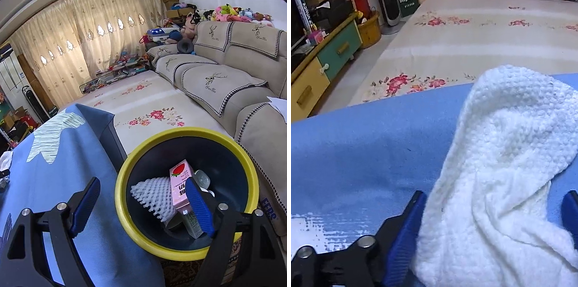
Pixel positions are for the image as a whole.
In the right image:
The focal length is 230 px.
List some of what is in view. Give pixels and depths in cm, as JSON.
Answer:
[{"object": "crumpled white paper towel", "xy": [505, 191], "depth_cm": 9.4}, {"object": "floral mat", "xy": [513, 39], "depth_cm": 117.3}]

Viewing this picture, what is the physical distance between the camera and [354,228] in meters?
0.120

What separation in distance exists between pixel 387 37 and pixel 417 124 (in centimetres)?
201.6

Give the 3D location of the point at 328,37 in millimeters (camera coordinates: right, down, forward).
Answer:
(-795, -717, 1375)

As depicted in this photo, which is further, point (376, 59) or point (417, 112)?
point (376, 59)

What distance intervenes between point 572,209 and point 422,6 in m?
2.250

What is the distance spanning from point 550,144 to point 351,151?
0.114 metres

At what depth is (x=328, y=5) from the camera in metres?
1.362

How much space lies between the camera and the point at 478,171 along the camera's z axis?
0.100m

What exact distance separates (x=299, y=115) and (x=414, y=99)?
4.637ft

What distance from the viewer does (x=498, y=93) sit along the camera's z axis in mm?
107

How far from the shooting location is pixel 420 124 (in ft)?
0.423

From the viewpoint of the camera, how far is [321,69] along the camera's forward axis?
1377 millimetres

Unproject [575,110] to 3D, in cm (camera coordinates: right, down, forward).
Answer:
(7.5, -1.8, 10.6)

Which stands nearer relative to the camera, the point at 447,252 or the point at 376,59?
the point at 447,252

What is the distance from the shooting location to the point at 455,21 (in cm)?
146.8

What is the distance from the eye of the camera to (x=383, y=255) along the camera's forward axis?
0.076 metres

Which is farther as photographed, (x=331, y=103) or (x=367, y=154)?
(x=331, y=103)
